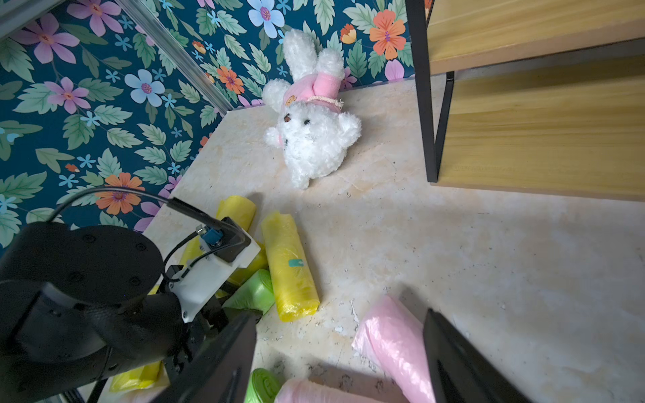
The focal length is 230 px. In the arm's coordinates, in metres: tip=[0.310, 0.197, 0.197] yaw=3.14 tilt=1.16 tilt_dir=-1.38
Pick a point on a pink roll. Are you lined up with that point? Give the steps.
Pink roll: at (394, 341)
Going straight down, the gripper lands at: (406, 355)
Offset right in the image ≈ -0.009 m
Offset up in the image ≈ 0.010 m
Image right, in the arm's axes = (cos(yaw), sin(yaw)) = (cos(3.14), sin(3.14)) = (-1.000, 0.002)
Image up, in the arm's axes = (-sin(yaw), cos(yaw)) = (-0.002, -1.000)
Move = offset right * image right + offset up * image up = -0.009 * (-1.000, 0.002) + 0.010 * (-0.002, -1.000) = (0.009, -0.010) m
Target = tip + move = (0.310, 0.197) + (0.009, -0.010) = (0.319, 0.187) m
Distance to move = sqrt(0.009^2 + (-0.010)^2) = 0.013 m
Lined up (within 0.02 m)? 0.013 < 0.02, so yes
